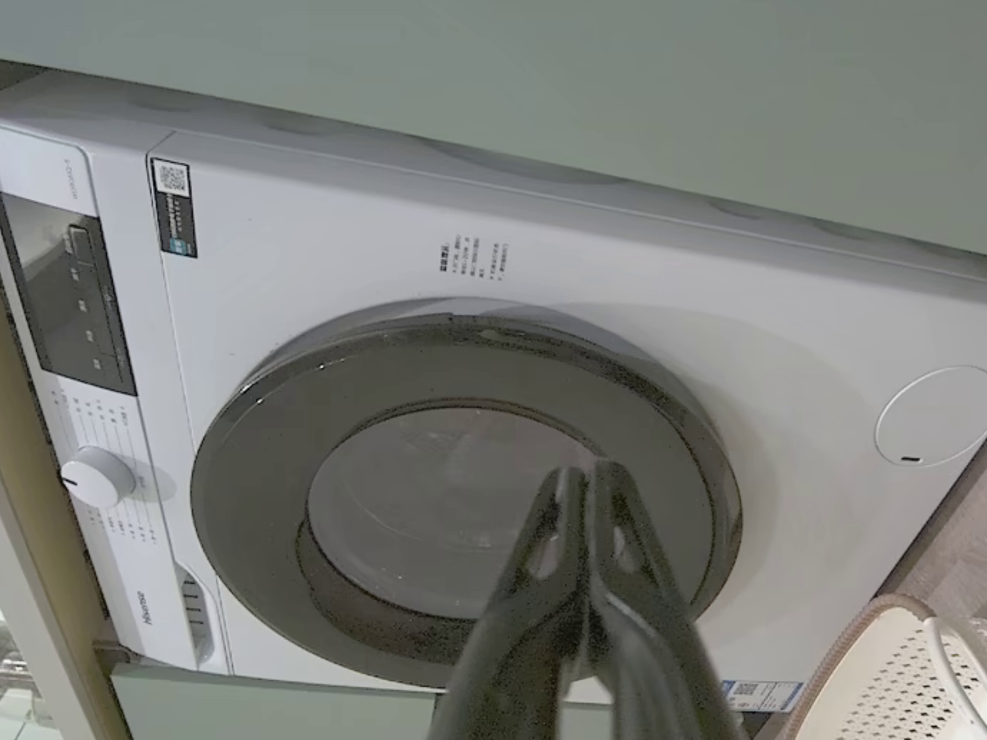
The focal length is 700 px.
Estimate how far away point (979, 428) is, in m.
0.627
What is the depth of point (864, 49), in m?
0.436
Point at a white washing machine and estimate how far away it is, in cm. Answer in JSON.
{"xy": [356, 322], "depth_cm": 52.0}
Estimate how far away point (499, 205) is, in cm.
47.9
